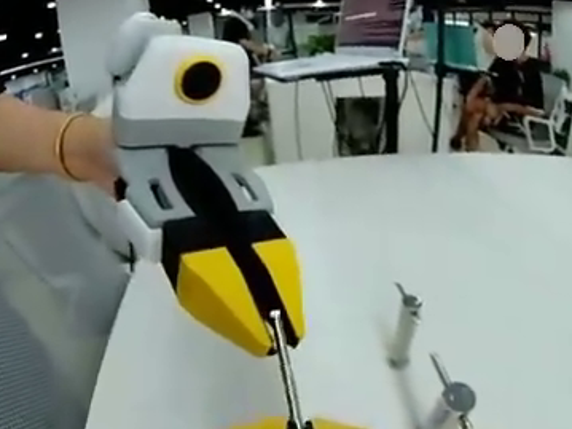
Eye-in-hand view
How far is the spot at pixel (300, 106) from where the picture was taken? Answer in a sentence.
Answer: I'd say 2028 mm.
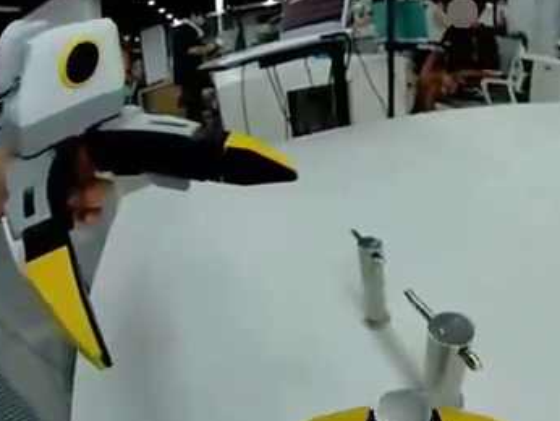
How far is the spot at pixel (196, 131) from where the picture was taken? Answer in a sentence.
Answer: I'd say 206 mm.
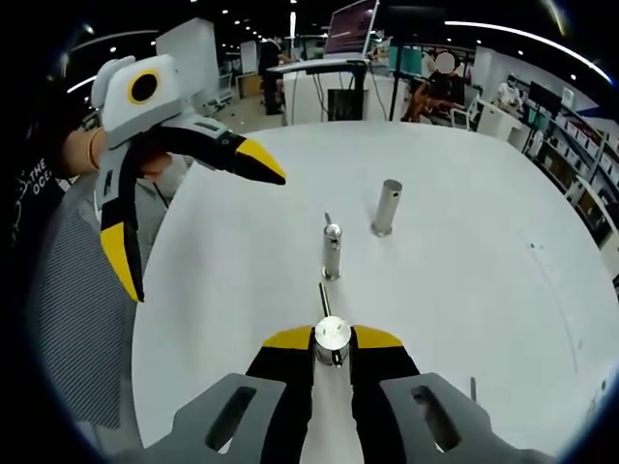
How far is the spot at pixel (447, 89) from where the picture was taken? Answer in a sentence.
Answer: I'd say 1440 mm.
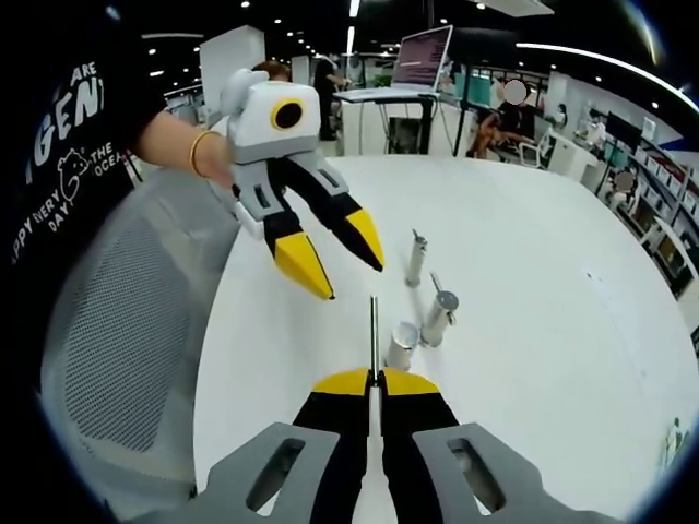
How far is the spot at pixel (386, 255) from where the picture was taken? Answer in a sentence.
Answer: I'd say 296 mm.
